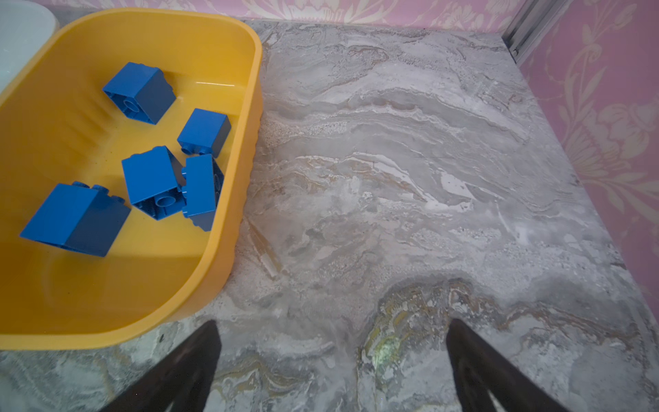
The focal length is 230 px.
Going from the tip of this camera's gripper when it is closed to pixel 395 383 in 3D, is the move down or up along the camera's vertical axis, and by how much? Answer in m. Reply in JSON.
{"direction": "down", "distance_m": 0.067}

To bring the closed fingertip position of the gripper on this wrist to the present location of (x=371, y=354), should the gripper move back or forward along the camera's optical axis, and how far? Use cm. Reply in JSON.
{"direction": "forward", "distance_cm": 7.0}

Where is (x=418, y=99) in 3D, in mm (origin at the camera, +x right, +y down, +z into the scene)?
(103, -113, 276)

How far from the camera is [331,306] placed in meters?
0.175

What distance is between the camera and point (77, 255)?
0.567 feet

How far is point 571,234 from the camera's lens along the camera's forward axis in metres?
0.216

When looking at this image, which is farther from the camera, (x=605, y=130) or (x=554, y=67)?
(x=554, y=67)

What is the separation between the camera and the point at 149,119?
0.221 meters

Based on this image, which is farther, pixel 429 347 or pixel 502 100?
pixel 502 100

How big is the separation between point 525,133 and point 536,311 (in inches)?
7.30

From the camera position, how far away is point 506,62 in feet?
1.048

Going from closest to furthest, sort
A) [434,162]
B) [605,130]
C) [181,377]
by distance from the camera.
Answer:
[181,377], [434,162], [605,130]

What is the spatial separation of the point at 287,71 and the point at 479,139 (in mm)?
233

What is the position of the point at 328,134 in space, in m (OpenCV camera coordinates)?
(-0.003, -0.065, 0.242)

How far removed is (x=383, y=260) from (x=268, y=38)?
0.978 ft

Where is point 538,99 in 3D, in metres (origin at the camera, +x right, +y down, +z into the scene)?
(0.313, -0.144, 0.350)

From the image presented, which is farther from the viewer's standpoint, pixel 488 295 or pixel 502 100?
pixel 502 100

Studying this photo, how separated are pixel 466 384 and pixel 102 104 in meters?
0.320

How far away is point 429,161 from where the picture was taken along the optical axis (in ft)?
0.782

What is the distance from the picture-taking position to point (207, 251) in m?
0.121

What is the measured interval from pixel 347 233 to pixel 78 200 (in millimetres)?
193

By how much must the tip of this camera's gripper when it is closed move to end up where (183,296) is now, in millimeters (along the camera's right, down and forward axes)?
(-71, -7, 18)

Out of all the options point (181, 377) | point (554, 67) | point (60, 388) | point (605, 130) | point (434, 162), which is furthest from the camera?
point (554, 67)

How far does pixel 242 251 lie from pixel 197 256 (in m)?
0.033

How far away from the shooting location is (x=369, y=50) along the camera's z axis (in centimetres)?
30.8

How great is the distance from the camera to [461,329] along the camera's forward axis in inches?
3.34

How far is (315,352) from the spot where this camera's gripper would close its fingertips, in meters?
0.085
